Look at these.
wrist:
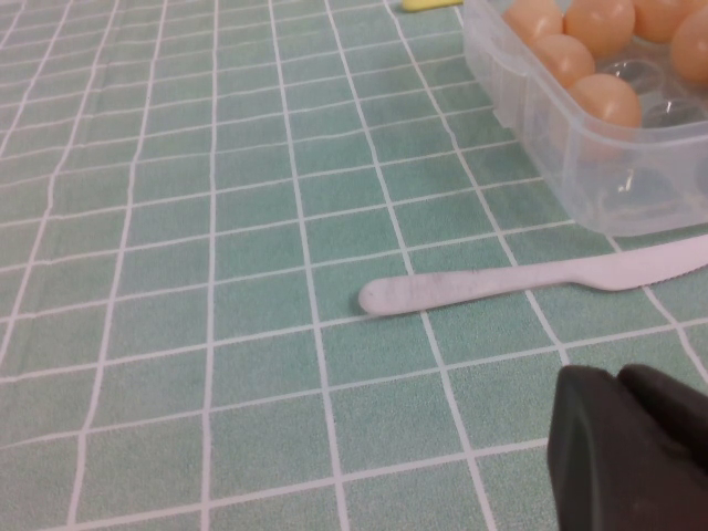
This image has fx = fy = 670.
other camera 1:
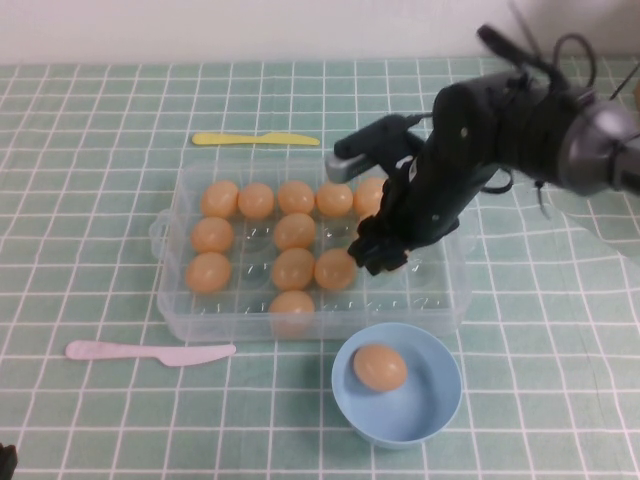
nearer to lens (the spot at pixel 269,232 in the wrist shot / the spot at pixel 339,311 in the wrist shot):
The spot at pixel 339,311 in the wrist shot.
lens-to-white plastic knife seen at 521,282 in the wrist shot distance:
12 in.
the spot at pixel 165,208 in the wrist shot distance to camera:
15 in.
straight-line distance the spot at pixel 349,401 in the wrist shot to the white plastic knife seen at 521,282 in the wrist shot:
4 in.
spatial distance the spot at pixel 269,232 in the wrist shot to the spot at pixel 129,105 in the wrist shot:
8 in.
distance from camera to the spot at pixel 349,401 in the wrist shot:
11 in.
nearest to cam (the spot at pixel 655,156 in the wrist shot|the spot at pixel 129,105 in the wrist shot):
The spot at pixel 655,156 in the wrist shot.
